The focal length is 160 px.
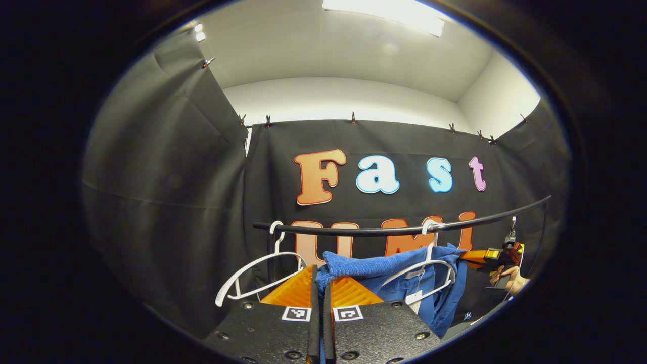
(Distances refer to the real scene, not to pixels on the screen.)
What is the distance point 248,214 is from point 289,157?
434 millimetres

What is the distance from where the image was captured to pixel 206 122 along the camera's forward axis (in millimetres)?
503

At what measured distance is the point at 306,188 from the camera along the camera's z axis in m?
0.82

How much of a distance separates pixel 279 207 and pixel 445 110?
7.985 feet

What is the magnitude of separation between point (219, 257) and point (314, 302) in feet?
2.31

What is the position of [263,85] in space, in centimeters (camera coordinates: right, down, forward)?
(-85.5, -162.9, 180.1)

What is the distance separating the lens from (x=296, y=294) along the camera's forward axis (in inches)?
3.33

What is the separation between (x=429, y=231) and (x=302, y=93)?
6.846ft

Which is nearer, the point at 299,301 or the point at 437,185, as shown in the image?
the point at 299,301

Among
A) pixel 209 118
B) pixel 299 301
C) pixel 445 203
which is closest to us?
pixel 299 301

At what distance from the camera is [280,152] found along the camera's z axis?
2.990 ft

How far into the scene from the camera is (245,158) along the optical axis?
93.1cm

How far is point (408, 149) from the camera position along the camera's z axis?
0.81 metres

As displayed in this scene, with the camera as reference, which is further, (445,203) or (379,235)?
(445,203)

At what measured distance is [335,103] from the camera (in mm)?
1633

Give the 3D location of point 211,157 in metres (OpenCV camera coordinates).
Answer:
(-0.499, -0.137, 0.587)

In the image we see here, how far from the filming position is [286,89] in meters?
1.77

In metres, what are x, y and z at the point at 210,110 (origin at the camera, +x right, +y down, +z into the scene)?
(-0.491, -0.364, 0.505)

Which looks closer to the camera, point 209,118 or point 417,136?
point 209,118

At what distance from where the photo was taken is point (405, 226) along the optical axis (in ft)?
2.24

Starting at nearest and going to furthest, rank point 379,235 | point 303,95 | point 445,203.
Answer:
point 379,235 < point 445,203 < point 303,95

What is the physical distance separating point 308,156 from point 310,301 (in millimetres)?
843

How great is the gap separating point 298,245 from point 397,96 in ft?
7.09
